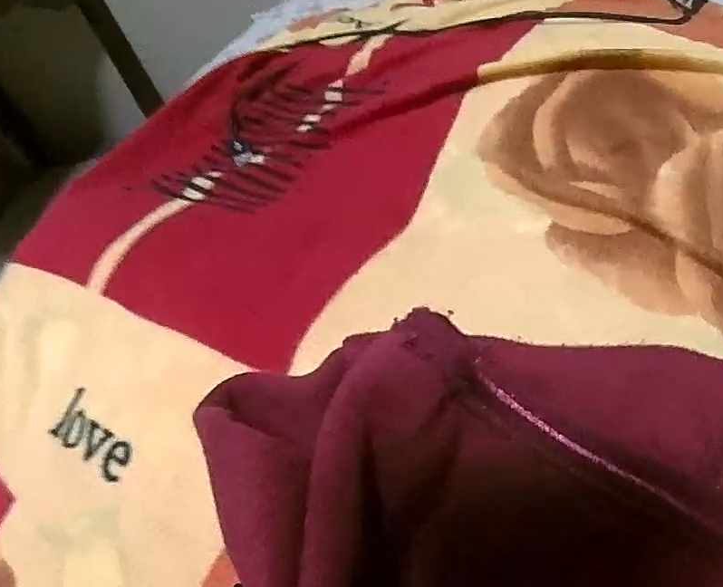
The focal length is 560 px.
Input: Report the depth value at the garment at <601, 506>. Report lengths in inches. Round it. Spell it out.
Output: four inches
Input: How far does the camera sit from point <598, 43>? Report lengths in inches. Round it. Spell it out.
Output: ten inches
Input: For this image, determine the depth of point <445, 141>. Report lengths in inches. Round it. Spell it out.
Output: ten inches
